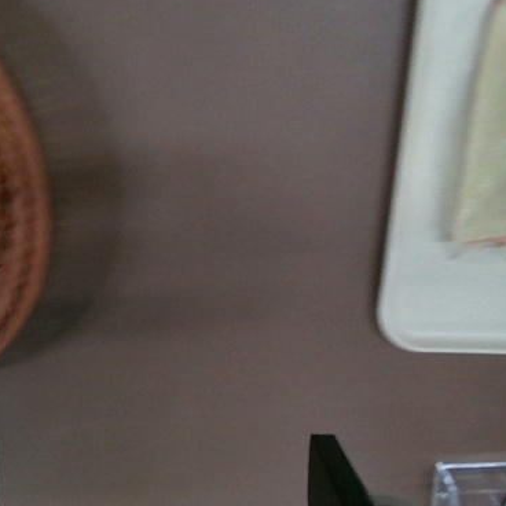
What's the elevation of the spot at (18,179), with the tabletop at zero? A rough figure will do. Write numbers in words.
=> Two inches.
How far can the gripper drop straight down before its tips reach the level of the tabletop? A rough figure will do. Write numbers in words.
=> Nine inches.
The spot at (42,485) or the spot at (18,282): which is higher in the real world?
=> The spot at (18,282).
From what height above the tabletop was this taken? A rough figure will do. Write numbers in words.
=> Fourteen inches.
